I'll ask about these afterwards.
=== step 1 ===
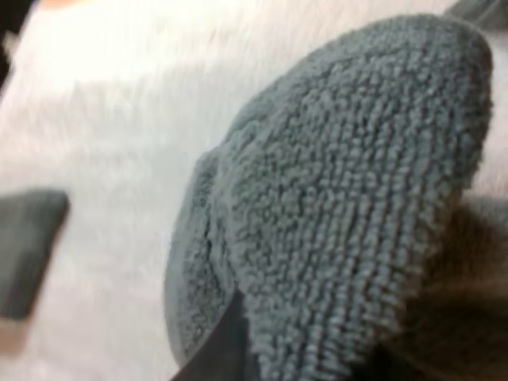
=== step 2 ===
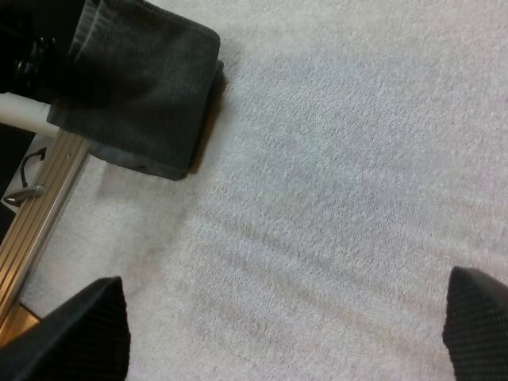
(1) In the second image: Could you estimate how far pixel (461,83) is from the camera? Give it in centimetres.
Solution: I'd estimate 40.1 cm.
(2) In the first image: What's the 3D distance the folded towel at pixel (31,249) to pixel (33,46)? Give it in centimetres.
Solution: I'd say 36.3 cm.
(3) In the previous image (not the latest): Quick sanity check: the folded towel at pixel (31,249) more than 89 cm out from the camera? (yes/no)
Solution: no
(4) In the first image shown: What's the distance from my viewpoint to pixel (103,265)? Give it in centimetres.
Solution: Approximately 48.2 cm.
